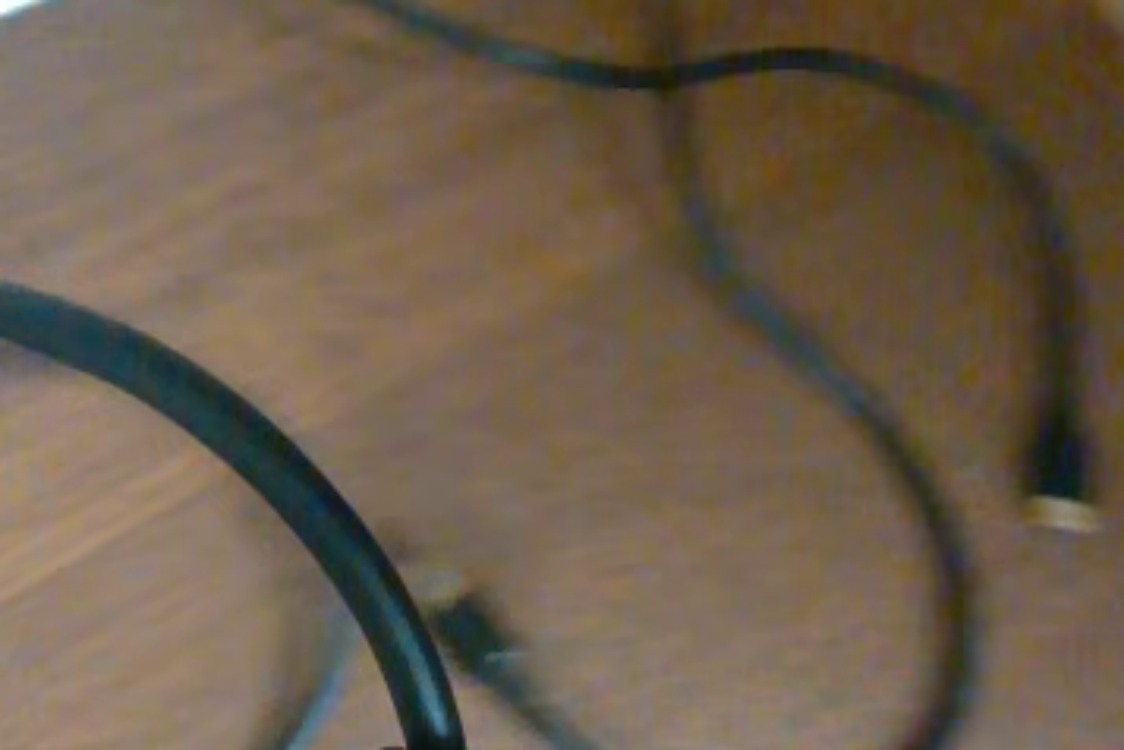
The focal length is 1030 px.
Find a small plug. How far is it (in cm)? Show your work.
Position in the image: (1059, 449)
Opposite edges: (1057, 408), (1065, 530)
Size in the image = √((1065 − 1057)² + (530 − 408)²) = 122 px
Real size ≈ 3.4 cm
Distance = focal length × real size ÷ size in the image = 1030 × 3.4 ÷ 122 = 28.7 cm
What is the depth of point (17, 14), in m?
0.28
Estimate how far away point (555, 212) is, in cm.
28.2
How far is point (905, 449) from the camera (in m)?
0.27
